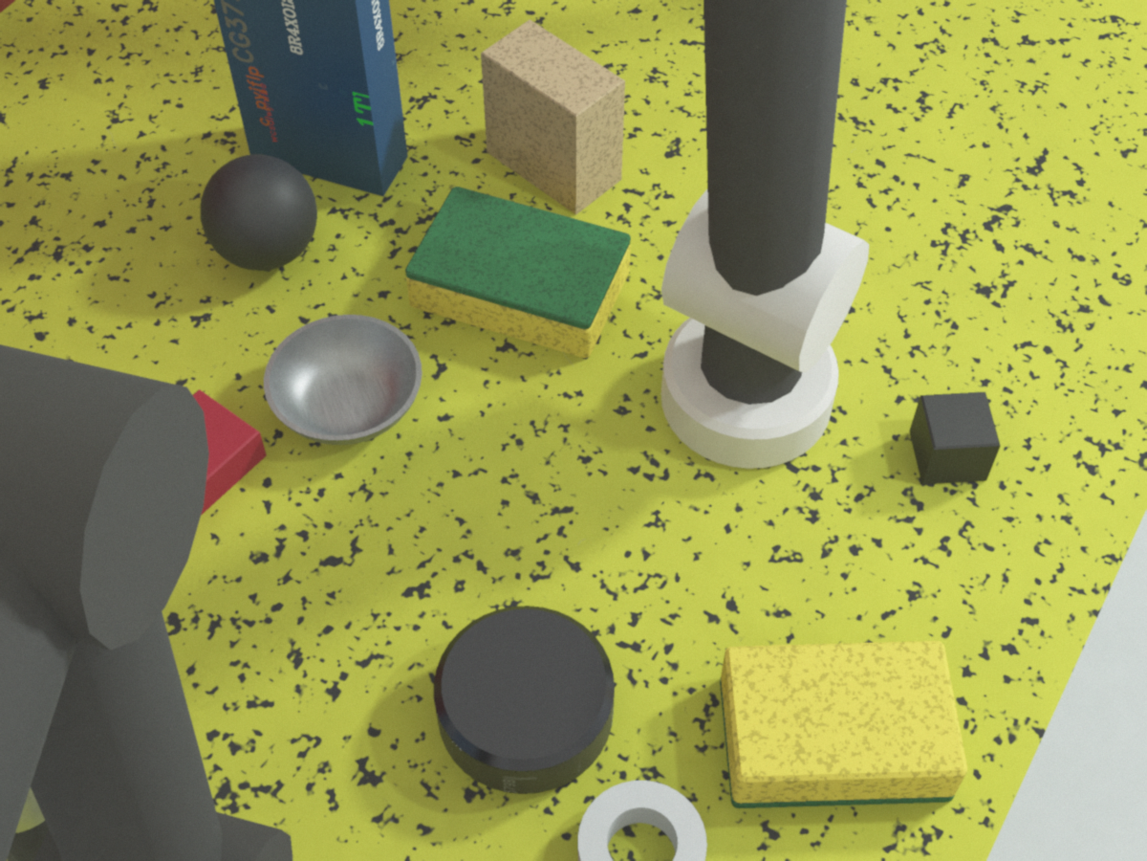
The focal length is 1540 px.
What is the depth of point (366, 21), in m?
0.845
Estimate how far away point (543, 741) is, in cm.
70.2
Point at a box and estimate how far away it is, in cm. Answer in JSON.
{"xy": [553, 116], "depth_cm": 88.8}
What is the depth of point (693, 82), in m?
1.006
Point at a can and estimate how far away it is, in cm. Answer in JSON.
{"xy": [524, 699], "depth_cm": 71.5}
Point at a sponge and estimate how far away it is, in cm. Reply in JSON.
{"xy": [519, 271], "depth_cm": 86.9}
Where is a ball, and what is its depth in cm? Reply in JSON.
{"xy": [258, 212], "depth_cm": 86.1}
